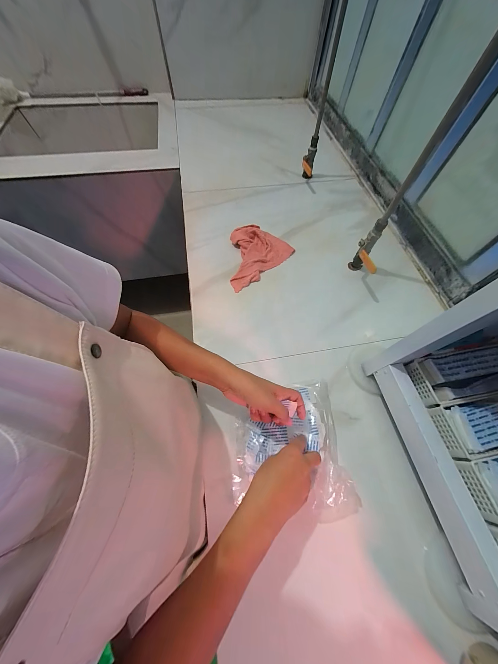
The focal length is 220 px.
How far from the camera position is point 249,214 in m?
0.700

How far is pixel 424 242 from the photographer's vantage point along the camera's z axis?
601 mm

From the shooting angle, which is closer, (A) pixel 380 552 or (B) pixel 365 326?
(A) pixel 380 552

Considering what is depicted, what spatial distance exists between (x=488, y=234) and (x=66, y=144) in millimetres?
1702

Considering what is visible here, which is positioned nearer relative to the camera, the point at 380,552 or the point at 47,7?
the point at 380,552

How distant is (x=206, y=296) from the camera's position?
0.544 m

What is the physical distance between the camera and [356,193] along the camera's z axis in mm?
766

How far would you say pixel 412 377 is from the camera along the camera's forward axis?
383mm

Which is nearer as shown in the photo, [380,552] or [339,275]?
[380,552]

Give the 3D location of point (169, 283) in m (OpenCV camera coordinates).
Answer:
(-0.452, -0.280, 1.258)

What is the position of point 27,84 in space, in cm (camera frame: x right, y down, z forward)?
(-95.4, -106.6, 94.6)

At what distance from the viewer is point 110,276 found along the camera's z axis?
278 millimetres

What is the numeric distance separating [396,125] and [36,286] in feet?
3.478

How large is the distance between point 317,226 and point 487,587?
0.770 meters

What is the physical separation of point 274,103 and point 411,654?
195.6 cm

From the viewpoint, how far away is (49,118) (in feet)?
3.304

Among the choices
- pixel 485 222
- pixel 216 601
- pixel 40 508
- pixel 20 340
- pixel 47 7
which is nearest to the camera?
pixel 40 508

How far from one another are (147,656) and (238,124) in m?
1.388

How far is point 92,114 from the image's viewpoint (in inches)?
39.44

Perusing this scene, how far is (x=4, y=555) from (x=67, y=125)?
62.15 inches

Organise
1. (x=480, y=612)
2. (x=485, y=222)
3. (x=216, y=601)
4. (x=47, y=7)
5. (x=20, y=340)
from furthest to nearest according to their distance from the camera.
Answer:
(x=47, y=7)
(x=485, y=222)
(x=480, y=612)
(x=216, y=601)
(x=20, y=340)

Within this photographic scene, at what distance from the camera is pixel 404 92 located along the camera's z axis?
653mm

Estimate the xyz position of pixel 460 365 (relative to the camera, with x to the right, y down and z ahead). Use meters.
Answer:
(0.363, 0.058, 0.377)
